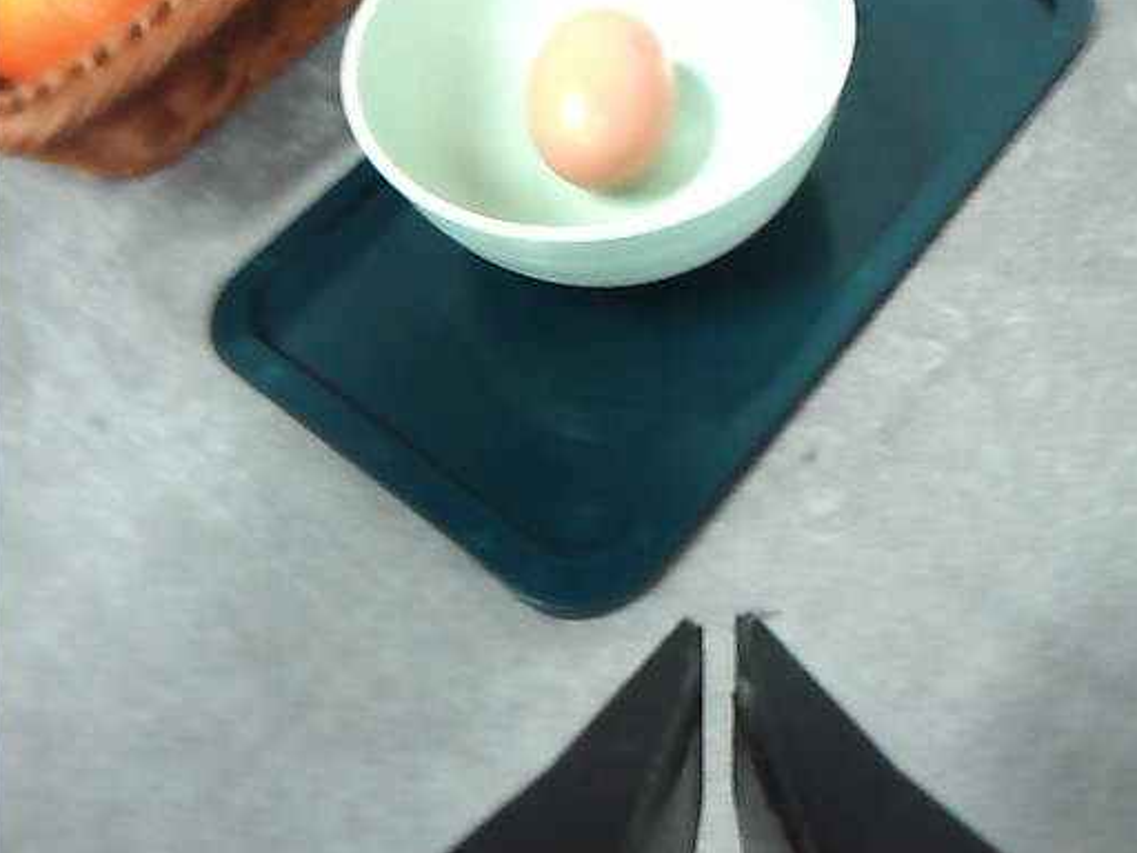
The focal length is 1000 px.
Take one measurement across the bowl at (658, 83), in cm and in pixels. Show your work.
Real size ≈ 12.7 cm
Edge pixels: (343, 83), (842, 83)
Apparent size = 842 - 343 = 499 px
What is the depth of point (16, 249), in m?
0.322
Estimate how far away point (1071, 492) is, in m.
0.262
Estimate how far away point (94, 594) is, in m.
0.268
